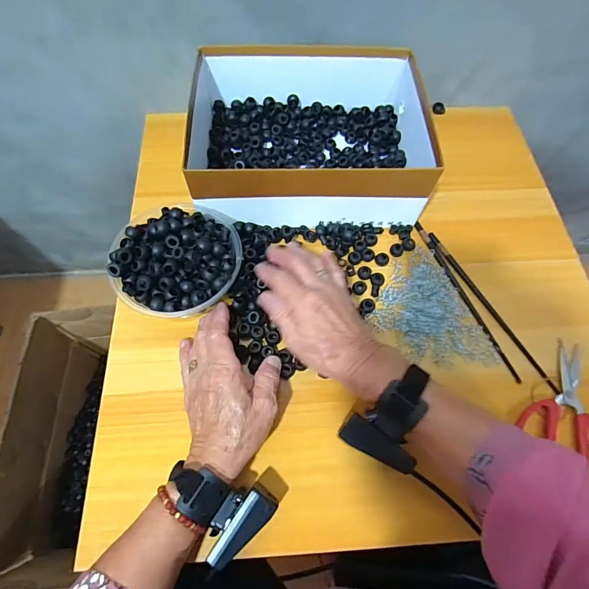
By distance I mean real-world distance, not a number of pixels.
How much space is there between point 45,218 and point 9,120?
24.2 centimetres

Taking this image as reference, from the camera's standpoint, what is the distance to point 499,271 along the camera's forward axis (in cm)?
47.5

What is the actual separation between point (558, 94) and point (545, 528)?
660 millimetres

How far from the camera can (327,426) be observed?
1.255 ft

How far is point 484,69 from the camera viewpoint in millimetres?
553

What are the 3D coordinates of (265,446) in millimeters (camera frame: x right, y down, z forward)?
(-30, 159, 378)

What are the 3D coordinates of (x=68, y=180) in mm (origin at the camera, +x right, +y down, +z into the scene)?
(-460, -233, 739)

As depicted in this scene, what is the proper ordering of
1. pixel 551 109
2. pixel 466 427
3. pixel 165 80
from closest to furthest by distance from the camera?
pixel 466 427 → pixel 165 80 → pixel 551 109

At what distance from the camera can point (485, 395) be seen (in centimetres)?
39.9

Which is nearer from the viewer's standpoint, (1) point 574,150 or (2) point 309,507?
(2) point 309,507

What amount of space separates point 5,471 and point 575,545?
2.373ft

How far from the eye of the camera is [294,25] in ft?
1.668

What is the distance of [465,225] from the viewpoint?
1.749ft

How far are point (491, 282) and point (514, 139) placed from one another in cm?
26.8

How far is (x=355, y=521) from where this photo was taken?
354mm

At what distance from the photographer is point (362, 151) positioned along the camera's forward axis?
21.17 inches

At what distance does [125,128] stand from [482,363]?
64.5cm

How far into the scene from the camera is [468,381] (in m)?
0.406

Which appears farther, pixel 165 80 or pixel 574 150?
pixel 574 150

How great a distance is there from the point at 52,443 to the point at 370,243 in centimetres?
74.7

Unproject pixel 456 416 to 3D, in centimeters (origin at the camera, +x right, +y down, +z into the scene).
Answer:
(13.5, 10.2, 30.3)

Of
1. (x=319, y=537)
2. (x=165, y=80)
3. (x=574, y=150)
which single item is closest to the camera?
(x=319, y=537)

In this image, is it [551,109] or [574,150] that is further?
[574,150]
